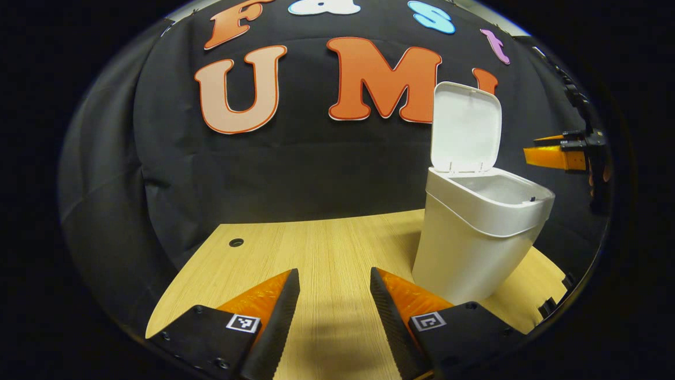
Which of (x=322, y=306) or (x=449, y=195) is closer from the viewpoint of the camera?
(x=449, y=195)

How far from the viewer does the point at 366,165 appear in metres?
0.564

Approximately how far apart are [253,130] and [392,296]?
1.778 ft

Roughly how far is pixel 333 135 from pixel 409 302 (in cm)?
49.6

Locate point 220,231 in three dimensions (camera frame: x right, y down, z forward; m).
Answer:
(-0.432, 0.174, 0.570)

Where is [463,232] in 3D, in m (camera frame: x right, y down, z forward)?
(0.177, 0.066, 0.209)

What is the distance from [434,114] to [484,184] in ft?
0.697

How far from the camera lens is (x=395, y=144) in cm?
54.2

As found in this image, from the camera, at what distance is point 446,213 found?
258mm

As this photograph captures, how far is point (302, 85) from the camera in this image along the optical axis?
16.92 inches

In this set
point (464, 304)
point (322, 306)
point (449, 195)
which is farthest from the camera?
point (322, 306)

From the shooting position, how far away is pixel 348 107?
0.472m

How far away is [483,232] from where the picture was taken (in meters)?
0.171

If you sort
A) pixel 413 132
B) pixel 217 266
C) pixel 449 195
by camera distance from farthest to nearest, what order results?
1. pixel 413 132
2. pixel 217 266
3. pixel 449 195

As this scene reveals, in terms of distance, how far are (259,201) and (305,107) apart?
1.213 ft

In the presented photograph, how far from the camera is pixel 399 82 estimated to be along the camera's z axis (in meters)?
0.441

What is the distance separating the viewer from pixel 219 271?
38.5cm

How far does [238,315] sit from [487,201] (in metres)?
0.256

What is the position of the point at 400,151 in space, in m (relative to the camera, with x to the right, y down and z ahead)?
(0.202, -0.138, 0.554)

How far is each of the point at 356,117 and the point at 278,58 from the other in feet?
1.015

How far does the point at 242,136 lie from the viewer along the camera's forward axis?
475 millimetres

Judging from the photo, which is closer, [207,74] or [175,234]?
[207,74]

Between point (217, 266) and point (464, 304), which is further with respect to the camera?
point (217, 266)
